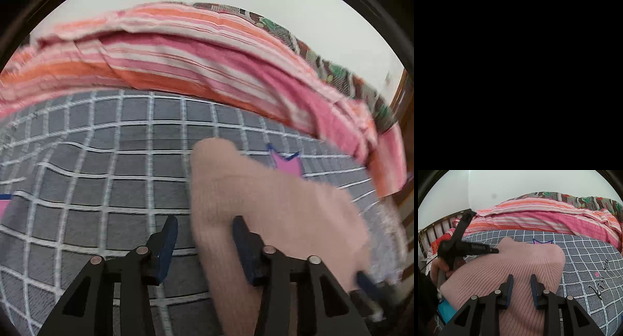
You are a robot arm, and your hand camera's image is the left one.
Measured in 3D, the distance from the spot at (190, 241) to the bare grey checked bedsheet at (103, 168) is 114 millimeters.
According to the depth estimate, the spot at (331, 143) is 298 millimeters from the camera.
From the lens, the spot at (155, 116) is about 178 millimeters away.
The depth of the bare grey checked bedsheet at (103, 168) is 141 millimeters.
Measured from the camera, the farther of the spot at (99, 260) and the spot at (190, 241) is the spot at (190, 241).
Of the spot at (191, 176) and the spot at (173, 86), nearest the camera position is the spot at (191, 176).
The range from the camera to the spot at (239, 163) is 146 millimeters.
